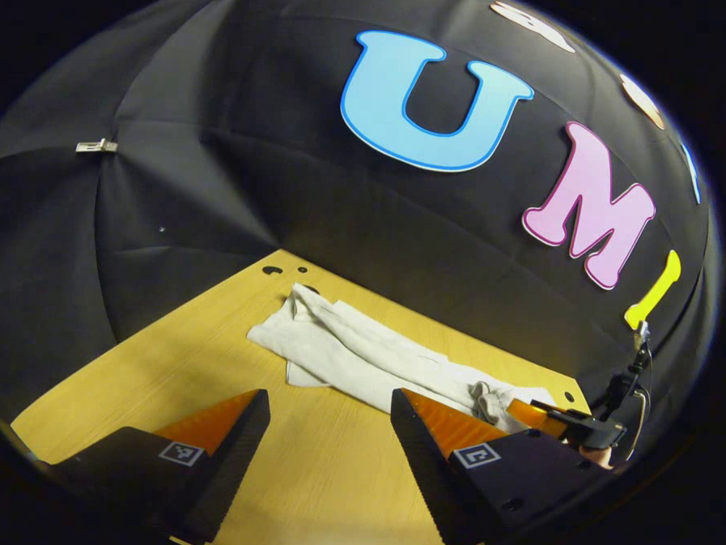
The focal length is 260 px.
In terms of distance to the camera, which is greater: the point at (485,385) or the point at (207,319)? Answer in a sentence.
Between the point at (485,385) and the point at (207,319), the greater distance from the camera belongs to the point at (485,385).

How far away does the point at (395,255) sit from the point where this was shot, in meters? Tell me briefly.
The point at (395,255) is at a depth of 0.541 m.

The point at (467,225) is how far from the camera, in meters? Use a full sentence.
The distance between the camera and the point at (467,225) comes out to 0.458 m.

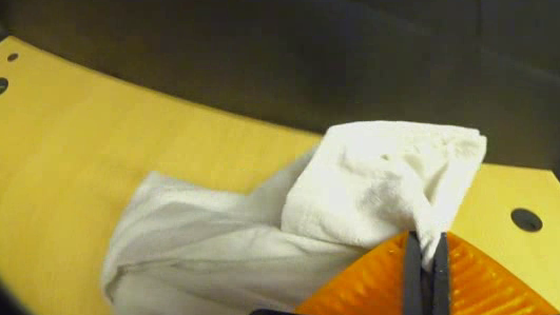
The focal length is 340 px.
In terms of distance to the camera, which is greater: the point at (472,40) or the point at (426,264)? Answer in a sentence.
Between the point at (472,40) and the point at (426,264), the greater distance from the camera belongs to the point at (472,40).

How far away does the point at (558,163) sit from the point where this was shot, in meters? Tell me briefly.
The point at (558,163) is at a depth of 0.409 m.

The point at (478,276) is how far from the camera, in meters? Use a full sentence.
The distance between the camera and the point at (478,276) comes out to 0.091 m.

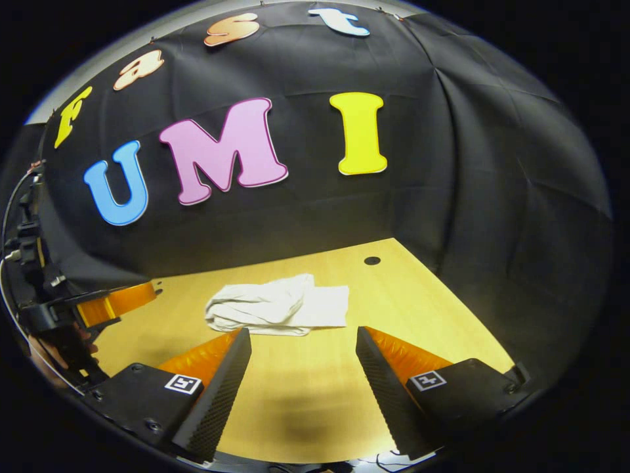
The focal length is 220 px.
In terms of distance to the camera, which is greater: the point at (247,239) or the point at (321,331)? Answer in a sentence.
Between the point at (247,239) and the point at (321,331), the greater distance from the camera belongs to the point at (247,239).

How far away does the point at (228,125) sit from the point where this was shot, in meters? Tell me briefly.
The point at (228,125) is at a depth of 0.468 m.

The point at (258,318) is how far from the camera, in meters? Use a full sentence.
The distance between the camera and the point at (258,318) comes out to 0.443 m.

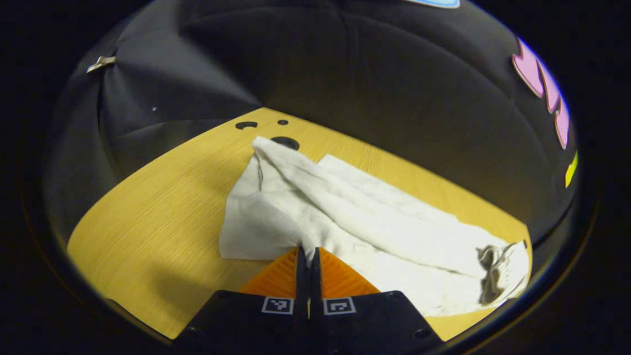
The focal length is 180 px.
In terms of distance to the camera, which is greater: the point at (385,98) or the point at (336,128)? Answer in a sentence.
Between the point at (385,98) and the point at (336,128), the greater distance from the camera belongs to the point at (336,128).

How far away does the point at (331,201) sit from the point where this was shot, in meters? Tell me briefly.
The point at (331,201) is at a depth of 0.189 m.

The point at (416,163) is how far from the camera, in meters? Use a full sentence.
The distance between the camera and the point at (416,163) comes out to 0.334 m.

